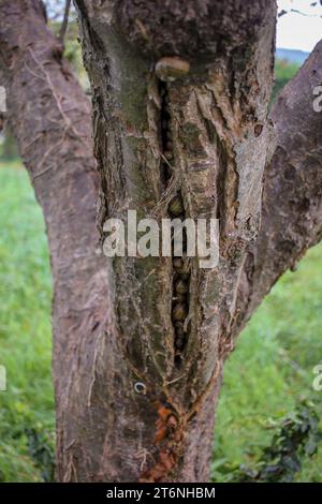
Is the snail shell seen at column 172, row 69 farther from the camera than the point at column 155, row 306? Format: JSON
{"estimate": false}
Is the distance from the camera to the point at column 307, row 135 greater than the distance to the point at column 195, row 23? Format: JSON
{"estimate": true}
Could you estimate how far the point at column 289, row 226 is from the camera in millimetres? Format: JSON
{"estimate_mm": 1347}
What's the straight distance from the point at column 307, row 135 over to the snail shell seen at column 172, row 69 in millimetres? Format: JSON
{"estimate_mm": 405}
